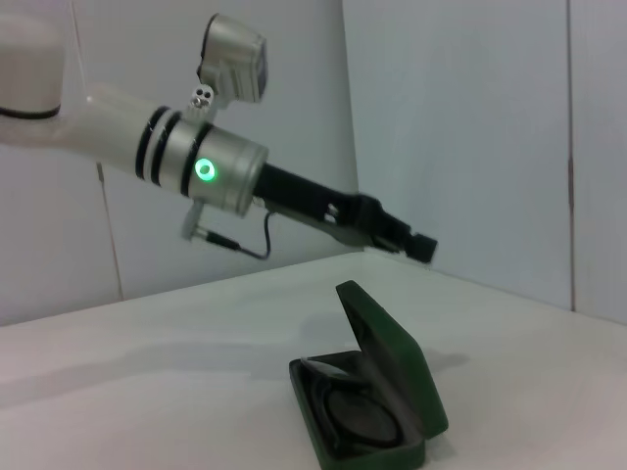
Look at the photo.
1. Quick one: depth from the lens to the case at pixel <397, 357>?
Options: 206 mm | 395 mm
395 mm
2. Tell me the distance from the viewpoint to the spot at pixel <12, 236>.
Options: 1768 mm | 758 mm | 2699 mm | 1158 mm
758 mm
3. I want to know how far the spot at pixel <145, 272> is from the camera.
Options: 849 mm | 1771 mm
849 mm
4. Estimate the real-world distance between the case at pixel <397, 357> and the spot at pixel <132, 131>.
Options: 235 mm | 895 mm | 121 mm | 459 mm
235 mm
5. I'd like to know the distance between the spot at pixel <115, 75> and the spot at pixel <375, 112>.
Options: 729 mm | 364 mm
364 mm
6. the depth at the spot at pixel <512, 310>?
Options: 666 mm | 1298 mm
666 mm
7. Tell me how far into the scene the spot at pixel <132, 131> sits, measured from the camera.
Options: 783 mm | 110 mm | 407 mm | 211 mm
407 mm
